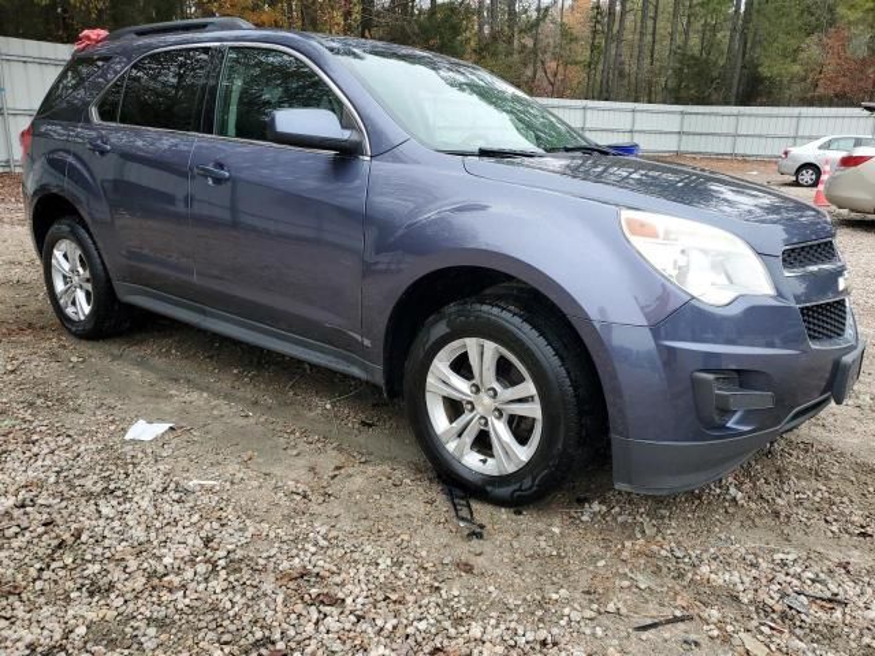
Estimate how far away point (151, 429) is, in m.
3.32
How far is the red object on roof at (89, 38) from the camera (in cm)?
494.1
